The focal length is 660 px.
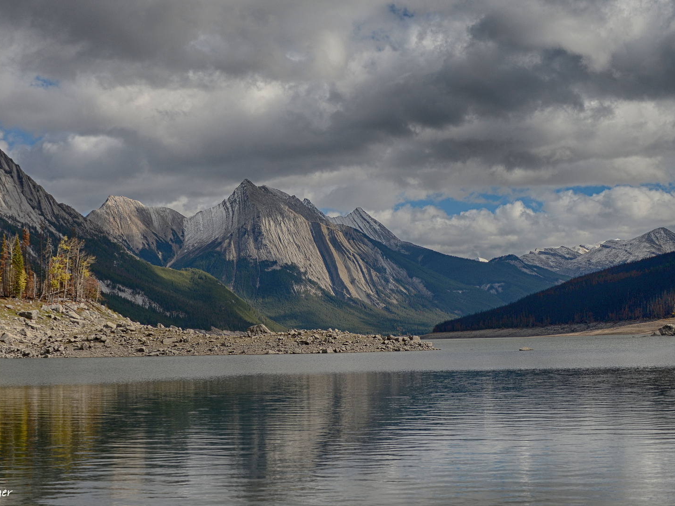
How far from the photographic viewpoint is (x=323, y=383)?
7400 cm

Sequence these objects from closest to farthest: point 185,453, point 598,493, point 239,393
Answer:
1. point 598,493
2. point 185,453
3. point 239,393

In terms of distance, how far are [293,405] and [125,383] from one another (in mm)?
32040

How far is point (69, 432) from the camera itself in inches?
1510

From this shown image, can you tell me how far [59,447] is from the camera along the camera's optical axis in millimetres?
33244

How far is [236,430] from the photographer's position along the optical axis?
39.4 metres

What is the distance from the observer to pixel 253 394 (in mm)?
61866

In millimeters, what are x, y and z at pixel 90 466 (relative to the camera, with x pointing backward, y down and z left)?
(-28562, 9410, 10859)

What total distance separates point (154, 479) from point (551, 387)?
48.4m

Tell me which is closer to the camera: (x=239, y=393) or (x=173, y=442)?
(x=173, y=442)

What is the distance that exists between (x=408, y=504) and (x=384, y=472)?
200 inches

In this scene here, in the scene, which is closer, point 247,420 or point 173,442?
point 173,442

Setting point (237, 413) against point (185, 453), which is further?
point (237, 413)

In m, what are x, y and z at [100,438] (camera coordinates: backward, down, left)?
(-36.42, 10.41, 13.31)

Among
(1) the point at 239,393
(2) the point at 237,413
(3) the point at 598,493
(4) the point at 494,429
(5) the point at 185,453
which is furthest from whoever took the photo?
(1) the point at 239,393

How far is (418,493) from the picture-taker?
23.6 meters

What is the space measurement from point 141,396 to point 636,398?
42600 millimetres

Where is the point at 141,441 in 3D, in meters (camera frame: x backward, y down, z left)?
(-35.27, 10.23, 10.60)

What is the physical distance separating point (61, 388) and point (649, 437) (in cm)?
5599

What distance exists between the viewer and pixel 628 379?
71.7 metres

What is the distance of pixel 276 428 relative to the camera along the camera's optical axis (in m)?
39.8

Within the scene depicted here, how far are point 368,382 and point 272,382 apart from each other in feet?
36.7

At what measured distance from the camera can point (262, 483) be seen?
83.5ft
